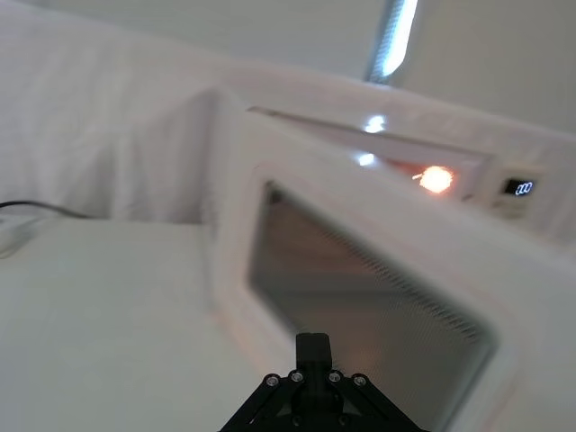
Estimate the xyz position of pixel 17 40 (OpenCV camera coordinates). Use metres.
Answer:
(-0.403, -0.260, 0.522)

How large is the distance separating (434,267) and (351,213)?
0.07 metres

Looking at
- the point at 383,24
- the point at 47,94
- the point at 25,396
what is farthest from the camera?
the point at 383,24

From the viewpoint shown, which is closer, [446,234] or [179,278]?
[446,234]

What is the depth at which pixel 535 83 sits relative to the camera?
1160mm

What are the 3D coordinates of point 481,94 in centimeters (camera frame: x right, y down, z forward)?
(59.7, -38.3, 110.8)

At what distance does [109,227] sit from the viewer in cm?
58.8

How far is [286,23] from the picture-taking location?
856 millimetres

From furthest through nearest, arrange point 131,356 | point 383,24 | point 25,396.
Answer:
1. point 383,24
2. point 131,356
3. point 25,396

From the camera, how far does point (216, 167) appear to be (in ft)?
1.83

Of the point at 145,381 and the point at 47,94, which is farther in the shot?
the point at 47,94

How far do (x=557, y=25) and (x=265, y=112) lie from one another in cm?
121.7

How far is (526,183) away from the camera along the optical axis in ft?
1.63

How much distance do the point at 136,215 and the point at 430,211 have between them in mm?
600

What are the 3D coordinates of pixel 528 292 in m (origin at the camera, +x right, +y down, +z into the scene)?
(0.123, 0.039, 0.183)

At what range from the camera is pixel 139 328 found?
0.40 metres

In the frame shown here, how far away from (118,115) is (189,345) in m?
0.42

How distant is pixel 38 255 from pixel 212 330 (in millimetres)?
269

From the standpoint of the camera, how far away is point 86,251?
0.51 metres

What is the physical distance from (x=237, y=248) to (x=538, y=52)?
1.23 meters

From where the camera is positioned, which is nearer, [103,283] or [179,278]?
[103,283]

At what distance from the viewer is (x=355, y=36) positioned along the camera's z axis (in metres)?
0.92

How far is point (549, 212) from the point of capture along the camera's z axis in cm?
109.8
